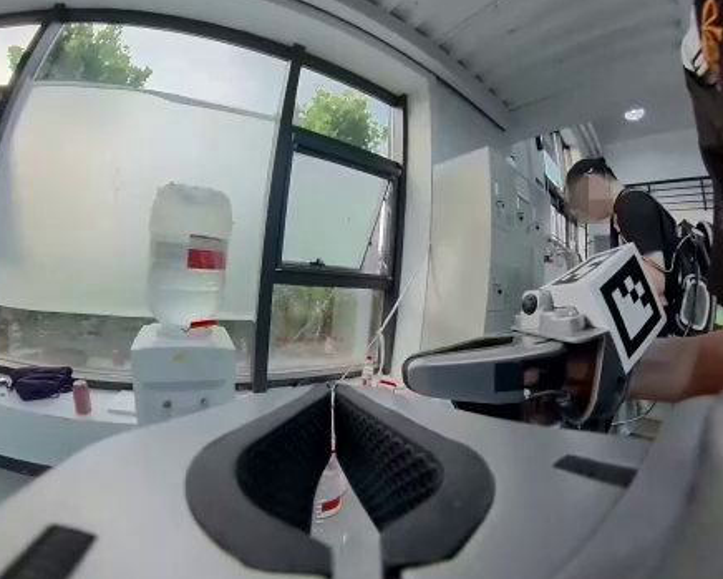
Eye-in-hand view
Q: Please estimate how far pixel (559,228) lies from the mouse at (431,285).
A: I can't see the mouse here.
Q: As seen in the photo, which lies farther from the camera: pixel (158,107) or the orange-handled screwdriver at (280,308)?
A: I don't see the orange-handled screwdriver anywhere in the frame.
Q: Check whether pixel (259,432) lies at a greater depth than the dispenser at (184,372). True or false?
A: false
